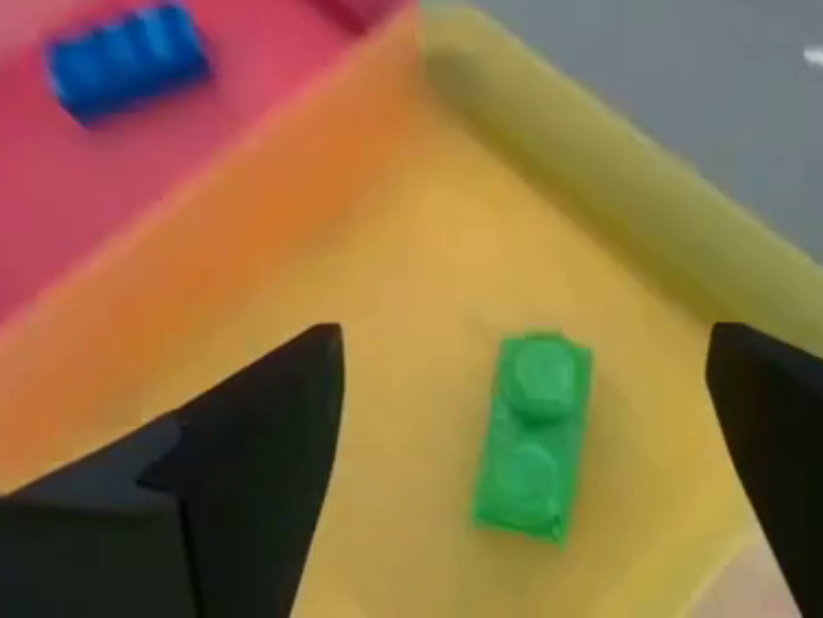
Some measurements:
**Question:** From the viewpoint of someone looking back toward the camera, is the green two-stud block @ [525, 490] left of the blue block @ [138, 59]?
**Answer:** Yes.

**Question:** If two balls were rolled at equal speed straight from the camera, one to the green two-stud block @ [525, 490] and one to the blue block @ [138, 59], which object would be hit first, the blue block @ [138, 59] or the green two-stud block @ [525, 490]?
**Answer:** The green two-stud block.

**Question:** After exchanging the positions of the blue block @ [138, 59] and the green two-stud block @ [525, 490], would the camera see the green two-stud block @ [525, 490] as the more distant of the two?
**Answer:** Yes.

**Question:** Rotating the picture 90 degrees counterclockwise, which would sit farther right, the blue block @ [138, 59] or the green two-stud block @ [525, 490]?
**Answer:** The green two-stud block.

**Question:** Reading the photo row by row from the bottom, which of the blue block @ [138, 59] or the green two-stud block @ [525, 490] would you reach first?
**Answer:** The green two-stud block.

